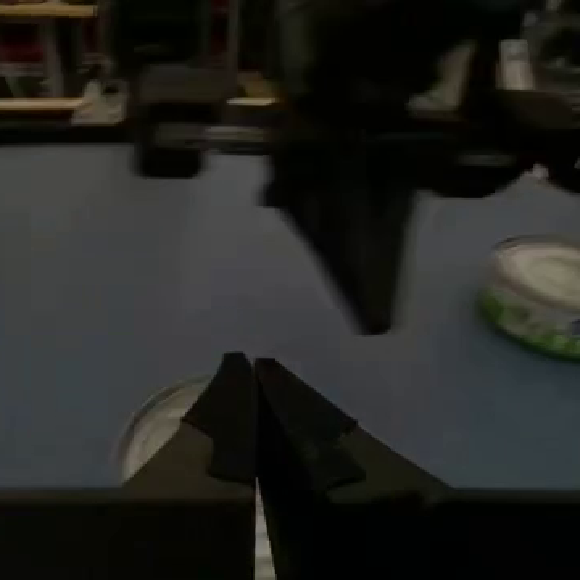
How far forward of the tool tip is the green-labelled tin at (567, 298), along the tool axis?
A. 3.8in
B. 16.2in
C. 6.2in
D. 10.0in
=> C
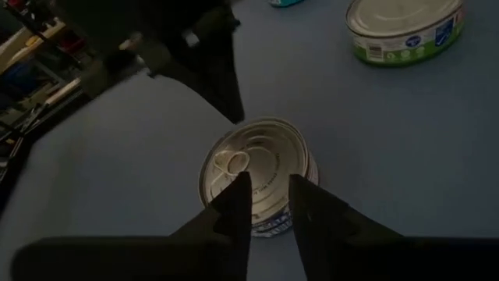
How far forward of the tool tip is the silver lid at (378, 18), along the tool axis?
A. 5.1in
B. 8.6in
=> A
